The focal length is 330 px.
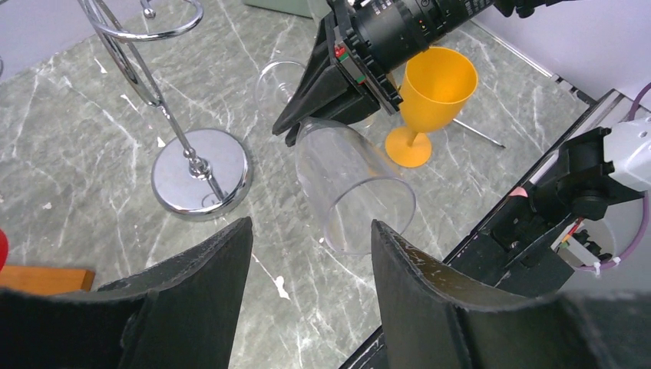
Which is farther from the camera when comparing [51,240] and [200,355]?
[51,240]

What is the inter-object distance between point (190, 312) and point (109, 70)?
0.65 metres

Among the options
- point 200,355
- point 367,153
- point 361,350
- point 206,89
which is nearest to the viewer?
point 200,355

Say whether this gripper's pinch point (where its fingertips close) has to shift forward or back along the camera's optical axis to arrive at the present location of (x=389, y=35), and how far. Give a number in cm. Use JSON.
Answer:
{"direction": "forward", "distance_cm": 10.2}

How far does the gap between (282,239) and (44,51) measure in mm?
545

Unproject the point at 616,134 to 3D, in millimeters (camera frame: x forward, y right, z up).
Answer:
(352, 314, 56)

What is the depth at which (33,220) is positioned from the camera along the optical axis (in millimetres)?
465

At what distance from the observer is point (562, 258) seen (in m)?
0.46

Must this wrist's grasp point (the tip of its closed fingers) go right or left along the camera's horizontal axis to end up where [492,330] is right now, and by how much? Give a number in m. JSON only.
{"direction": "right", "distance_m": 0.030}

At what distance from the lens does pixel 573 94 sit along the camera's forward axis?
0.59 meters

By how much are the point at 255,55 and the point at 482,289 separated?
1.995 ft

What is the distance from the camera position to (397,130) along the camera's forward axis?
1.772ft

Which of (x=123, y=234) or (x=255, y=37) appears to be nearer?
(x=123, y=234)

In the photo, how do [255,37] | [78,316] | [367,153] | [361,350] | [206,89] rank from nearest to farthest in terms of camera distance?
[78,316], [367,153], [361,350], [206,89], [255,37]

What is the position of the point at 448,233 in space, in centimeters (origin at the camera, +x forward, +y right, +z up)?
(47.6, 17.9, -6.7)

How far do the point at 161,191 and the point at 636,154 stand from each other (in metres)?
0.56

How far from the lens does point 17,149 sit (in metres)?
0.51

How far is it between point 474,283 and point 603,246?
53.9 cm

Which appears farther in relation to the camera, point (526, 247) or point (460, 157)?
point (460, 157)

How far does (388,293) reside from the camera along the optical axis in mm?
106

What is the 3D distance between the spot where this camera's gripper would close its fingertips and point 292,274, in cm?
31.6

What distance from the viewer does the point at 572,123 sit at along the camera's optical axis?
22.14 inches

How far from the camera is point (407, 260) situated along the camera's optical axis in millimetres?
94

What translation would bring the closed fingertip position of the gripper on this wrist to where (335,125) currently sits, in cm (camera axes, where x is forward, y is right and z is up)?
(9.5, 1.4, 6.2)

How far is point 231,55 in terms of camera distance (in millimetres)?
598

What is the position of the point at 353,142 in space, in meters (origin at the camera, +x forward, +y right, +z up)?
(0.219, 0.019, 0.029)

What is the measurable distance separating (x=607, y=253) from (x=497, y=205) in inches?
6.21
